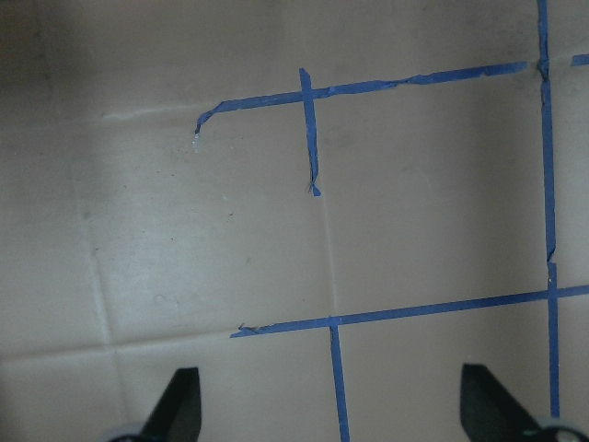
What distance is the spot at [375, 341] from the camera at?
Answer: 47.2 cm
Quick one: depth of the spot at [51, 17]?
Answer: 41.6 cm
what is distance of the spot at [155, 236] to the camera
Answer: 45.3 cm
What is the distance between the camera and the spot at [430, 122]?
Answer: 43.4 cm
